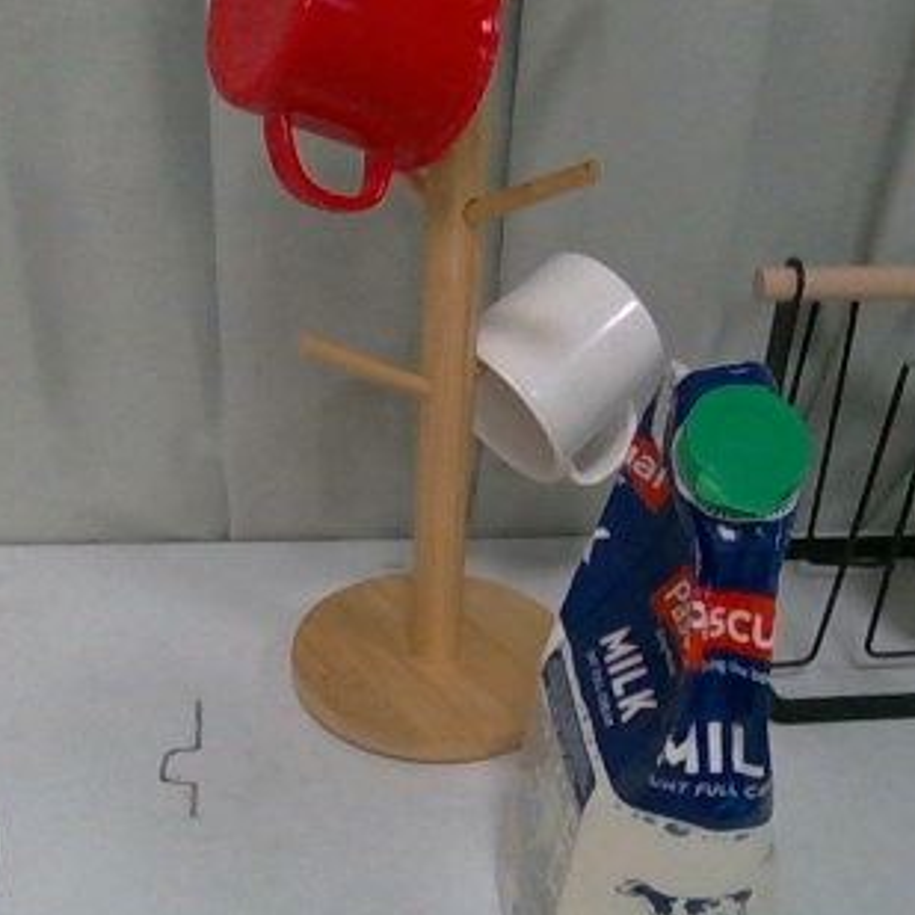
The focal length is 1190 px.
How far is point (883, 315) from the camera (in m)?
0.523
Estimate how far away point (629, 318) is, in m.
0.455
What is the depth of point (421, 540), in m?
0.480
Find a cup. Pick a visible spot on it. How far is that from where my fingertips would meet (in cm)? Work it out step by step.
Where the fingertips would meet: at (450, 785), depth ≈ 10.2 cm
Cup: at (350, 16), depth ≈ 33.1 cm
Forward = object depth − fingertip depth = 33.1 − 10.2 = 22.9 cm
Right of the fingertips ≈ -0.8 cm
Down from the fingertips ≈ -16.7 cm
Total distance = √(forward² + right² + down²) = √(22.9² + (-0.8)² + (-16.7)²) = 28.4 cm
